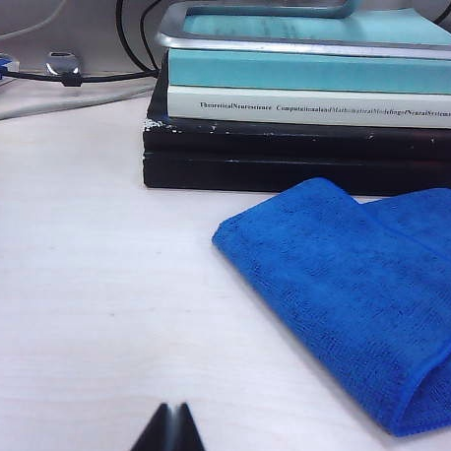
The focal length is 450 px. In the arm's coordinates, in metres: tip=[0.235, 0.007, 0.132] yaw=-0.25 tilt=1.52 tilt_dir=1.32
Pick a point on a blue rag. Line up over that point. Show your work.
Blue rag: pixel (385, 296)
Spot straight below the gripper: below the picture
Gap right in the picture: about 0.111 m
Gap up in the picture: about 0.147 m
Picture right, in the arm's axes = (cos(yaw), sin(yaw)) = (cos(-0.25), sin(-0.25)) = (0.969, -0.247)
Picture up, in the arm's axes = (-sin(yaw), cos(yaw)) = (0.247, 0.969)
Move = gap right * picture right + gap up * picture up = 0.111 * (0.969, -0.247) + 0.147 * (0.247, 0.969) = (0.144, 0.115) m
Goal = tip + move = (0.235, 0.007) + (0.144, 0.115) = (0.379, 0.122) m
Distance to move = sqrt(0.144^2 + 0.115^2) = 0.184 m
Lined up already (within 0.02 m)? 0.184 >= 0.02, so no
